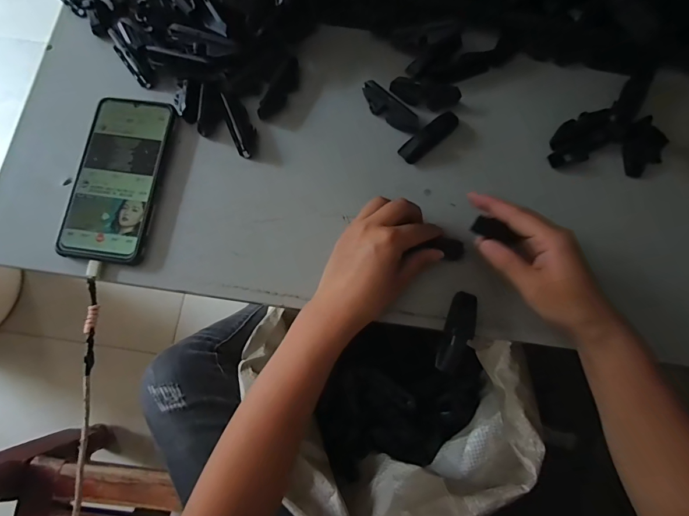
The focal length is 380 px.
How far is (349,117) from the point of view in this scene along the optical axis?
1.313ft

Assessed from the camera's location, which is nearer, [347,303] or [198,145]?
[347,303]

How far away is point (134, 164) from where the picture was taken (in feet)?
1.205

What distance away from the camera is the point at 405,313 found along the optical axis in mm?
354

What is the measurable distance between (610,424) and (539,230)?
17.6cm

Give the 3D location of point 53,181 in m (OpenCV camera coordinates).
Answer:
(-0.296, -0.078, 0.372)

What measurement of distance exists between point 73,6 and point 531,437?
2.227ft

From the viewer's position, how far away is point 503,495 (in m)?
0.355

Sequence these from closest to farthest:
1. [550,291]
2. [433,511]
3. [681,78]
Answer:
1. [550,291]
2. [433,511]
3. [681,78]

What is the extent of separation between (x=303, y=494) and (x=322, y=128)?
0.394 metres

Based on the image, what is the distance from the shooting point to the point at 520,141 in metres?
0.398

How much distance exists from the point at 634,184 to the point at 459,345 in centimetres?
26.3

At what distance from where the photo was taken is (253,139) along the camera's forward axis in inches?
15.17

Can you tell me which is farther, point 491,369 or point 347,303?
point 491,369

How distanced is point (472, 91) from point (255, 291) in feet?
1.016

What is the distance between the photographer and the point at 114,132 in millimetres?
371

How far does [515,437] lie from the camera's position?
1.286ft

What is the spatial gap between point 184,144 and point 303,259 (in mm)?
173

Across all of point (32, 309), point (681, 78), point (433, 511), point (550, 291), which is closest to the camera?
point (550, 291)

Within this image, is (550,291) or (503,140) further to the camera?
(503,140)

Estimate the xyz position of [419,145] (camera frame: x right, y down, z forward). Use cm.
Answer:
(7.5, -11.4, 38.4)

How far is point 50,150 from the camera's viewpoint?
38.5cm

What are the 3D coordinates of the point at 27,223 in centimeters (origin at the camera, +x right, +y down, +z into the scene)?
(-31.1, -3.4, 35.7)
